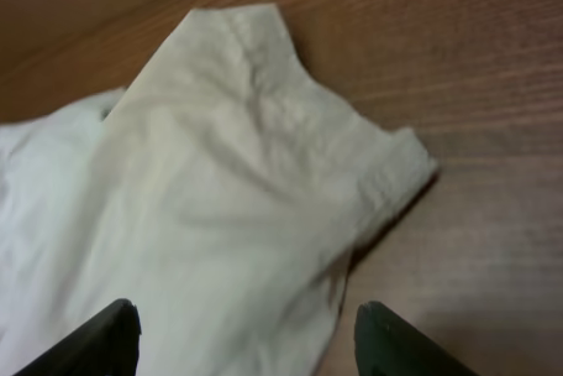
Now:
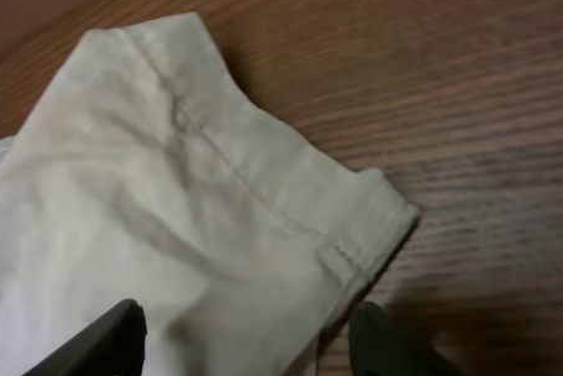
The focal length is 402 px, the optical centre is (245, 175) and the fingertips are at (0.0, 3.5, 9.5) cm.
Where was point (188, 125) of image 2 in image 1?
[263, 88]
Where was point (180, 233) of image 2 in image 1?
[253, 164]
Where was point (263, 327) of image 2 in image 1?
[310, 234]
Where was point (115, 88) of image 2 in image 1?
[209, 53]
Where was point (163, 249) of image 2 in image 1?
[239, 174]
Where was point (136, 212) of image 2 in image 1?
[220, 145]
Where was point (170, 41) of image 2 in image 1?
[254, 24]
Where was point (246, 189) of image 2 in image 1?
[304, 141]
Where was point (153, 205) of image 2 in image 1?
[233, 142]
